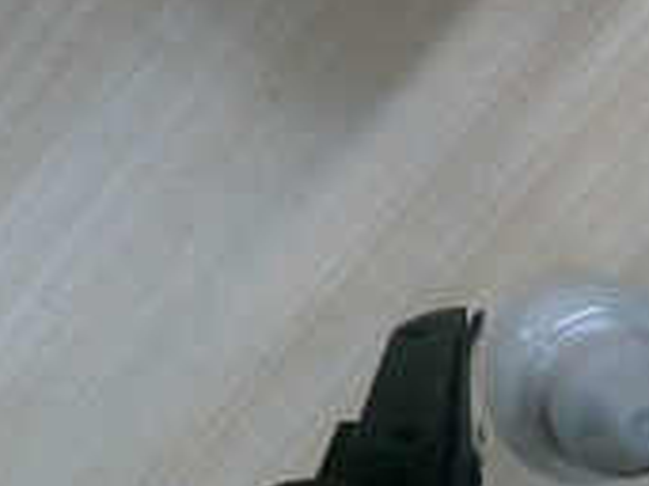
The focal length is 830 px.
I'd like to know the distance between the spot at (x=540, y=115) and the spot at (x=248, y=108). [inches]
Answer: About 2.3 in, straight-line.
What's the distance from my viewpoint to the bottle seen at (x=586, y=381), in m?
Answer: 0.081 m.
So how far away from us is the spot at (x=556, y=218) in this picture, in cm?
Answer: 16.3 cm, roughly.
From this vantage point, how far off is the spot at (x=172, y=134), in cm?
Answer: About 17.4 cm from the camera.
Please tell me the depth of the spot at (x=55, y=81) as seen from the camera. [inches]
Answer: 7.0 in.
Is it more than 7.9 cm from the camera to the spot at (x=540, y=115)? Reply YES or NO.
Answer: YES
